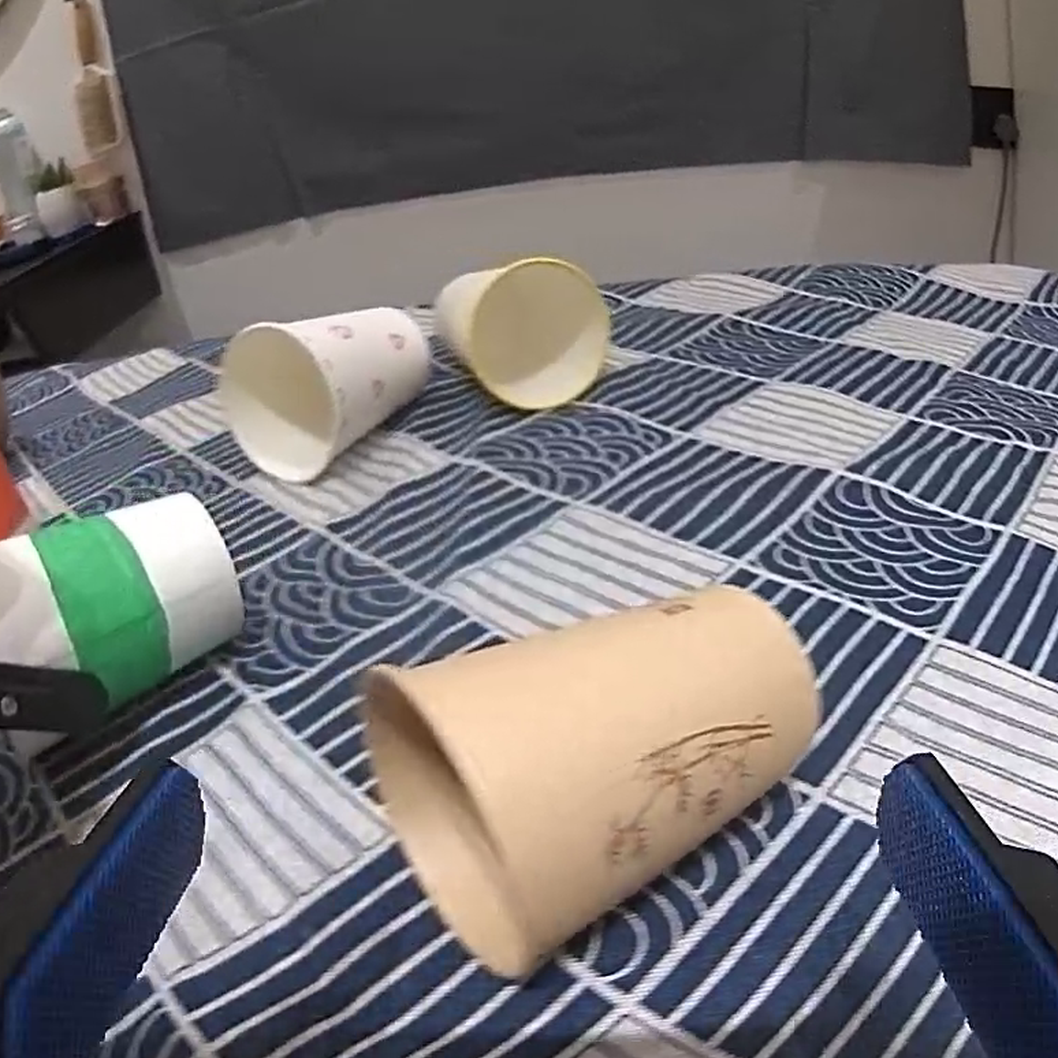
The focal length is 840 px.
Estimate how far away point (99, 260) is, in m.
0.997
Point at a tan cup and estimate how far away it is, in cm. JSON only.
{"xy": [602, 755], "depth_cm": 15.1}
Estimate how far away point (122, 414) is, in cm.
50.4
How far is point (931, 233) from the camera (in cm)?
101.3
